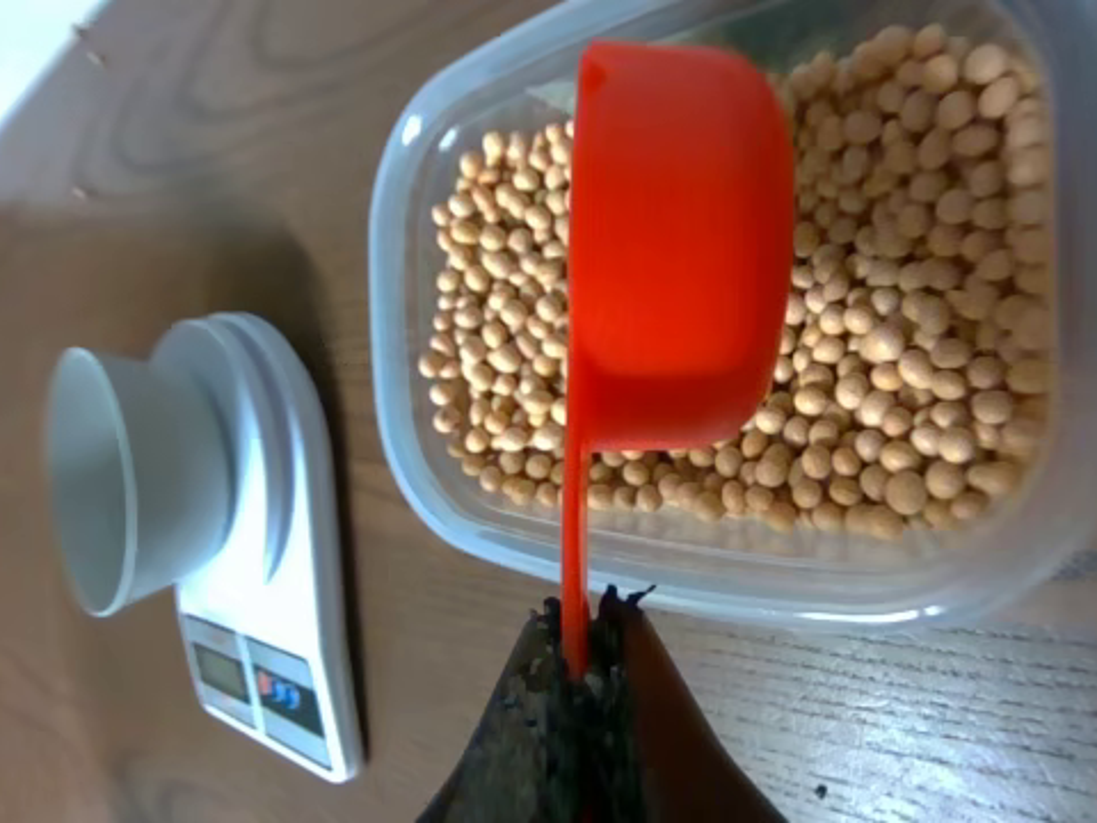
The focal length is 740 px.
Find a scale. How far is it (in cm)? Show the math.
Pixel: (261, 602)
Edges: (231, 315), (277, 751)
Apparent span = sqrt((277 - 231)^2 + (751 - 315)^2) = 438 px
True span ≈ 22.0 cm
Distance = focal length * true span / apparent span = 740 * 22.0 / 438 = 37.2 cm
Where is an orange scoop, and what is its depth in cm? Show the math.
Pixel: (682, 145)
Edges: (569, 358), (772, 363)
Apparent span = sqrt((772 - 569)^2 + (363 - 358)^2) = 203 px
True span ≈ 2.9 cm
Distance = focal length * true span / apparent span = 740 * 2.9 / 203 = 10.6 cm
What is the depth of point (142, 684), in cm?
53.8
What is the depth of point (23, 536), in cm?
73.4
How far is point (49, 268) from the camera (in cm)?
62.3
